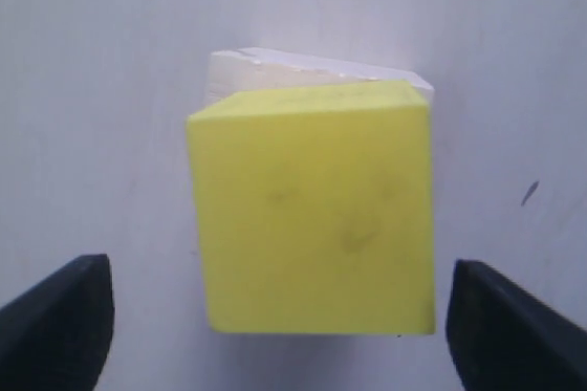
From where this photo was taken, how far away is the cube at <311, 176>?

approx. 12.3 centimeters

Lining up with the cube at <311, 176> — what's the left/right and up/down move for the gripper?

right: 0.6 centimeters; up: 2.4 centimeters

